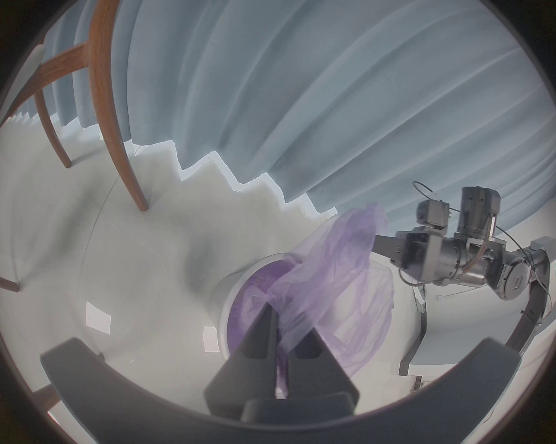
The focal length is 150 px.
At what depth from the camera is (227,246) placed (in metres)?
0.43

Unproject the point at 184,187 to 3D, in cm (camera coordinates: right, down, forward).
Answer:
(-28.4, -10.7, 40.6)

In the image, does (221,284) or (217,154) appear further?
(217,154)

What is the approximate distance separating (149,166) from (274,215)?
1.496 feet

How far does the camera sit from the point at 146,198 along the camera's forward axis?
0.33 metres

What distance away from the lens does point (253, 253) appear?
1.540 feet

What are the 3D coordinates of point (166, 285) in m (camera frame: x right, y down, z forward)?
(-0.275, 0.157, 0.304)

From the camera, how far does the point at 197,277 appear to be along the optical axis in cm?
35.3

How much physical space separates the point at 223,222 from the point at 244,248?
3.97 inches

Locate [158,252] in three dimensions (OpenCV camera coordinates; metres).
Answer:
(-0.304, 0.077, 0.317)

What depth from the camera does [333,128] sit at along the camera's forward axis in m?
0.34

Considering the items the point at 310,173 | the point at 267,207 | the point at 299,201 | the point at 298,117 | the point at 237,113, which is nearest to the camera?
the point at 298,117

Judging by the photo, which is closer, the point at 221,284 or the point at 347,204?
the point at 221,284

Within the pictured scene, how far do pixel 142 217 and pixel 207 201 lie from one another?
19.6cm

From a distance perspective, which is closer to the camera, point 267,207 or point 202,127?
point 202,127

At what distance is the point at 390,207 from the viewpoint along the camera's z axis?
569 millimetres

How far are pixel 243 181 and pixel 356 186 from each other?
0.39 meters

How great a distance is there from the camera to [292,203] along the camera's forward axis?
0.64 metres

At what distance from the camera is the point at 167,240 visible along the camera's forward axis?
1.112 ft

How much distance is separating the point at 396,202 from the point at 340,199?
0.867ft

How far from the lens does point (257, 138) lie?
1.160ft

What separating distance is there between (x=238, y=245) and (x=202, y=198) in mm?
184

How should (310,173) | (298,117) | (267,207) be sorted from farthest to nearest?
(267,207)
(310,173)
(298,117)
